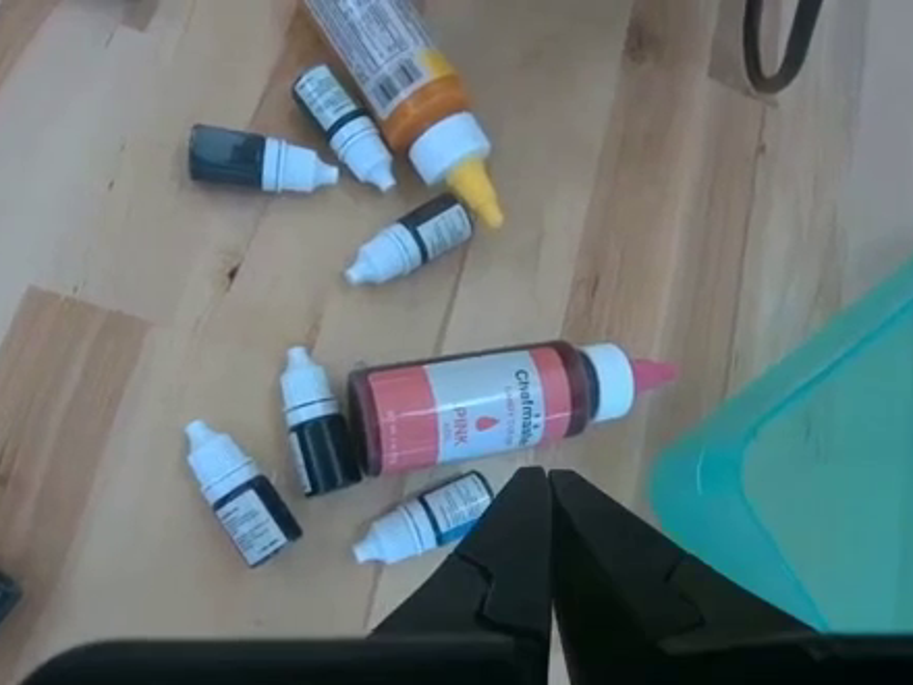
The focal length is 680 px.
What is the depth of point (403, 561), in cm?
23.1
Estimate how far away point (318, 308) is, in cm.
23.9
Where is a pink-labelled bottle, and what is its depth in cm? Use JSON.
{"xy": [467, 405], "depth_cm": 21.3}
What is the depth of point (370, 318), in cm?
24.4
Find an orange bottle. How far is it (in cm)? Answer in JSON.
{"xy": [407, 79], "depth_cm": 23.1}
